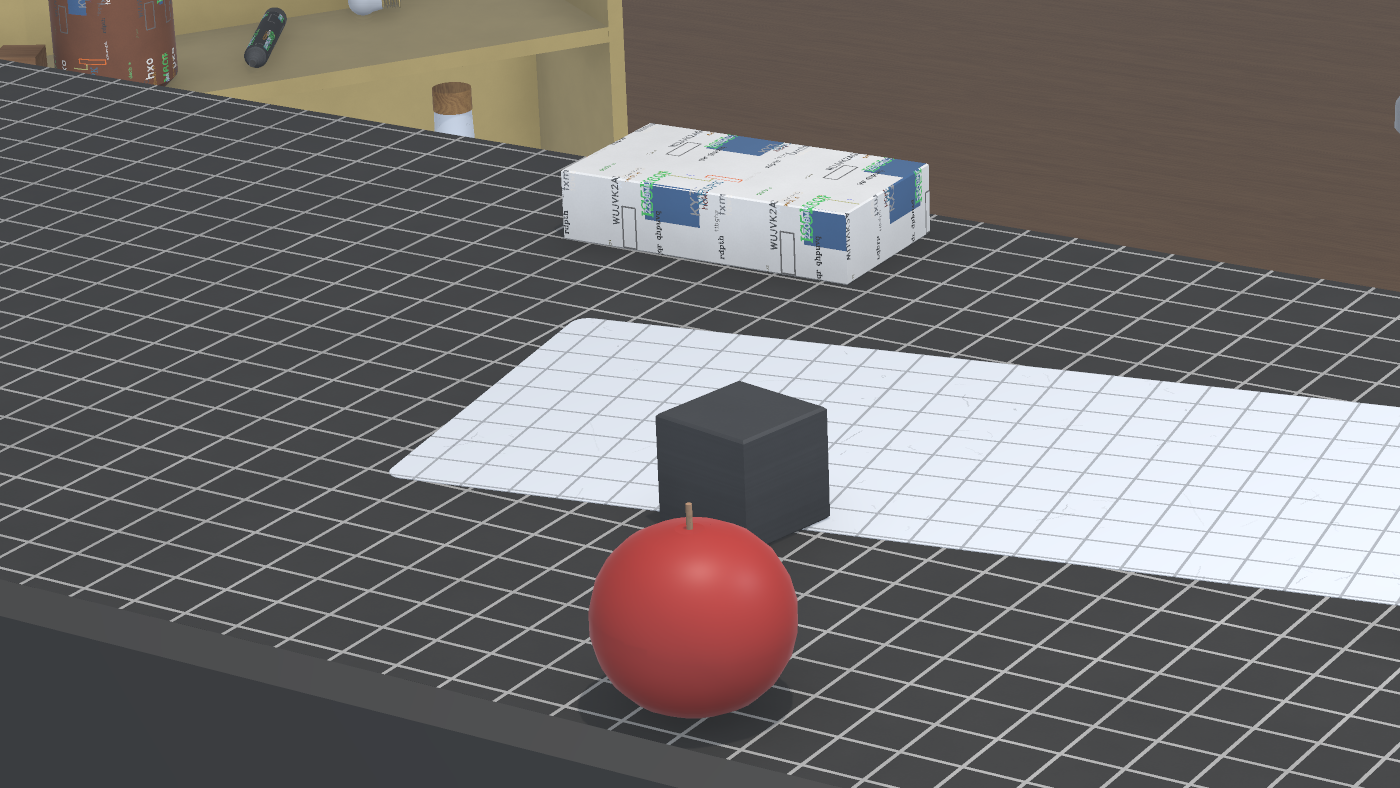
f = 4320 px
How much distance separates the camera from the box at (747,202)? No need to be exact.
2.1m.
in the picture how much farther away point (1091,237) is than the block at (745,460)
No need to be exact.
2.7m.
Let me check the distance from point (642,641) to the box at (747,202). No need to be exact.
0.5m.
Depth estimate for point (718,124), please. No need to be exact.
4.9m.
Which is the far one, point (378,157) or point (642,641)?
Point (378,157).
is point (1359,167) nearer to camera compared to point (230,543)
No.
